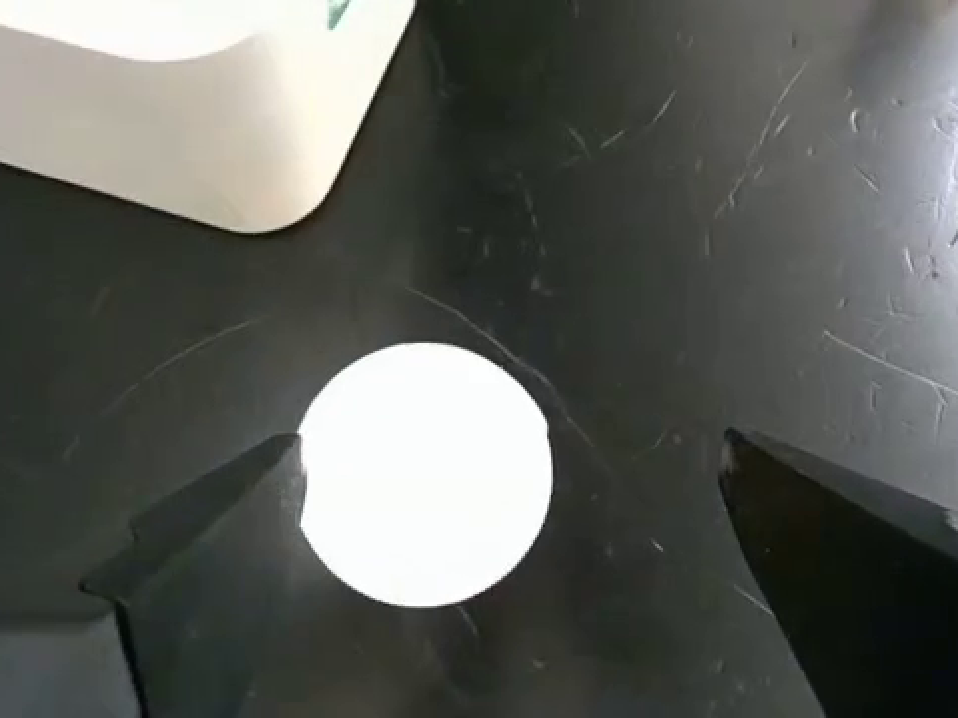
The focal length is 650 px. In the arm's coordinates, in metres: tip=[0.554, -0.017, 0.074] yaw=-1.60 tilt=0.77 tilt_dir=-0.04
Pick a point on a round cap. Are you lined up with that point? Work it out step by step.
Round cap: at (426, 473)
Spot straight below the gripper: (523, 474)
Error right in the picture ≈ -0.018 m
Error up in the picture ≈ -0.001 m
Picture right, in the arm's axes = (cos(yaw), sin(yaw)) = (cos(-1.60), sin(-1.60)) = (-0.029, -1.000)
Picture up, in the arm's axes = (-sin(yaw), cos(yaw)) = (1.000, -0.029)
Move = error right × picture right + error up × picture up = -0.018 × (-0.029, -1.000) + (-0.001) × (1.000, -0.029) = (0.000, 0.018) m
Target = tip + move = (0.554, -0.017) + (0.000, 0.018) = (0.554, 0.001) m
Distance to move = √(0.000² + 0.018²) = 0.018 m
Lined up (within 0.02 m)? 0.018 < 0.02, so yes
